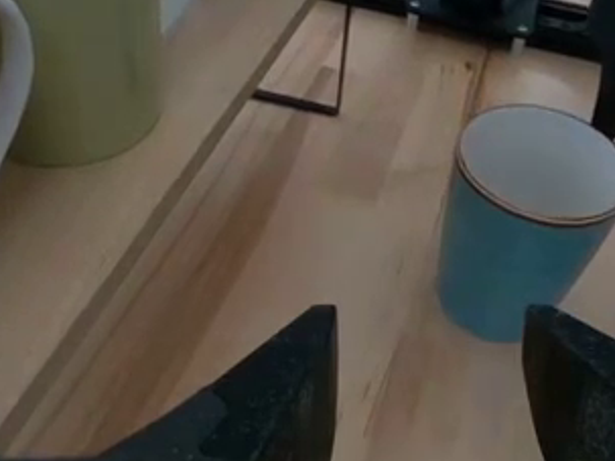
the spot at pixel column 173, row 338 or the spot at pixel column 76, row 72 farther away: the spot at pixel column 173, row 338
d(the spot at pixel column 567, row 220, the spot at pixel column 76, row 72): 9 in
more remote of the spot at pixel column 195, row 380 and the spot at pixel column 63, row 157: the spot at pixel column 195, row 380
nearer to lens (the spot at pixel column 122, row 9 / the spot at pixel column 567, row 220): the spot at pixel column 122, row 9
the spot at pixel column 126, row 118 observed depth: 11 in
